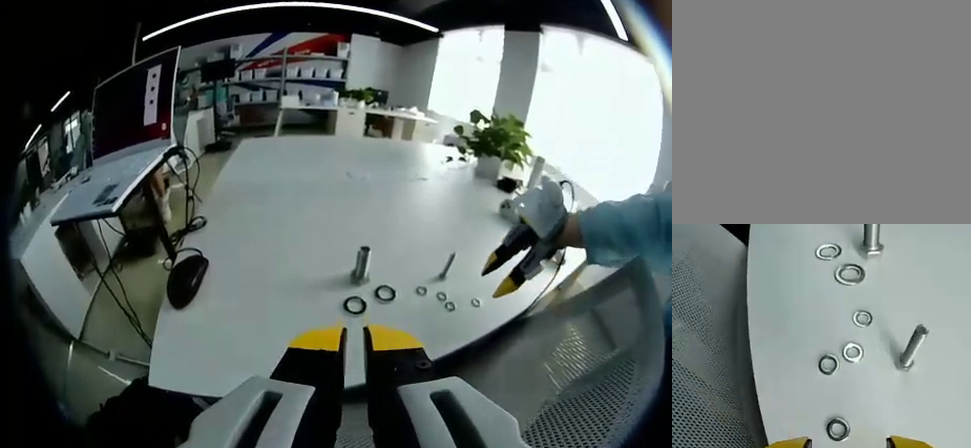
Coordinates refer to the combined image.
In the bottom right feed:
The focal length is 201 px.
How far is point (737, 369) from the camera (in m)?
0.218
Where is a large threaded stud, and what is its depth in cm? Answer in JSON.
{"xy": [873, 230], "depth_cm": 20.4}
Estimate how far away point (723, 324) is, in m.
0.227
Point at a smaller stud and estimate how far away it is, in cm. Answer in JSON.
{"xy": [910, 348], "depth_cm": 14.2}
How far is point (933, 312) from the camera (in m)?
0.198
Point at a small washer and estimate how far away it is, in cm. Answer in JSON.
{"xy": [837, 429], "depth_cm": 15.9}
